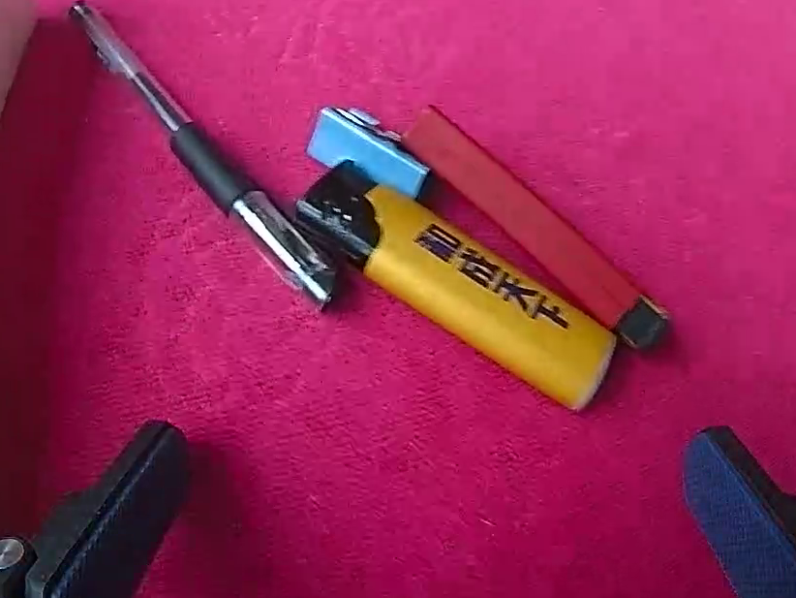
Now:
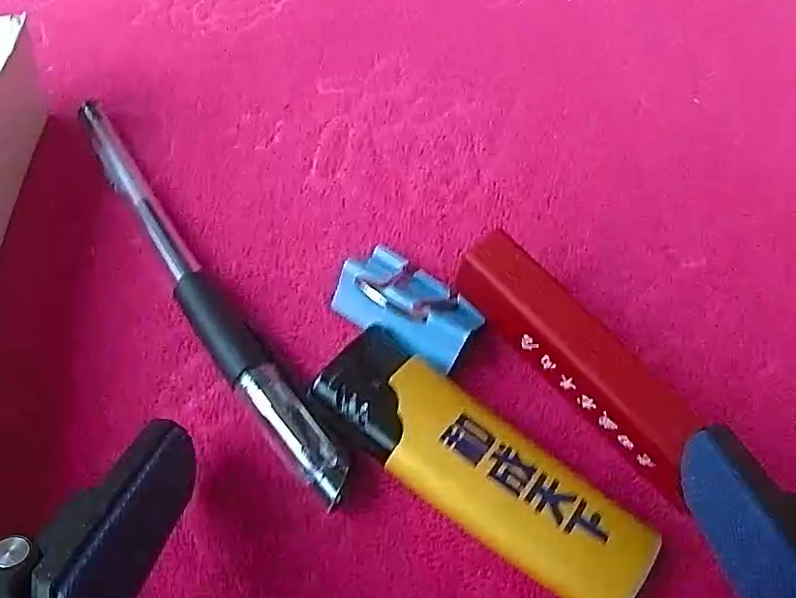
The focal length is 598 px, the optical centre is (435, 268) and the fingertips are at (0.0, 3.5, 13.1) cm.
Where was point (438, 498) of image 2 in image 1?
[415, 294]
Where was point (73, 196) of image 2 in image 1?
[64, 85]
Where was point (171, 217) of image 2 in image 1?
[164, 85]
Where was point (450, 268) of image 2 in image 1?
[408, 126]
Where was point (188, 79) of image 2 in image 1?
out of view
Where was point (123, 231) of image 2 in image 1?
[115, 107]
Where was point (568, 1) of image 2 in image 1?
out of view
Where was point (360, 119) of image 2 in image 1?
[327, 16]
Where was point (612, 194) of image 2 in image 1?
[550, 83]
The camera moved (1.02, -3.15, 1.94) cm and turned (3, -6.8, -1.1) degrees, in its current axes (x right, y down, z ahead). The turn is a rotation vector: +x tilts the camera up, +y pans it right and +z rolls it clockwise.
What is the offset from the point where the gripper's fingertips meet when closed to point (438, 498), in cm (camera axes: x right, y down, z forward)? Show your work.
In image 1: (415, 294)
Lens distortion: small
Corrected for the turn = (415, 294) rotated by (-3, 6.8, 1.1) degrees = (485, 326)
Parallax in y = 326 − 498 = -172 px
Pixels from centre = 326 − 268 = 58 px
Depth = (focal length × move down − pixels from centre × move ahead) / parallax = (598 × (-3.15) − 58 × 1.94) / (-172) = (-1883.7 − 112.52) / (-172) = -1996.22 / (-172) = 11.6 cm
Right of the camera ≈ 0.1 cm
Down from the camera ≈ 4.7 cm
Offset = (right, down, depth) − fingertips = (0.1, 4.7, 11.6) − (0.0, 3.5, 13.1) = (0.1, 1.2, -1.5) cm
Is that point where the fingertips would close? yes
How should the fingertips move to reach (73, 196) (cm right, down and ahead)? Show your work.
In image 1: (64, 85)
Lens distortion: too large to triangulate
Depth ≈ 15.1 cm
Right of the camera ≈ -10.6 cm
Down from the camera ≈ -2.1 cm
Offset = (right, down, depth) − fingertips = (-10.6, -2.1, 15.1) − (0.0, 3.5, 13.1) = (-10.6, -5.6, 2.0) cm
Is that point where the fingertips would close? no
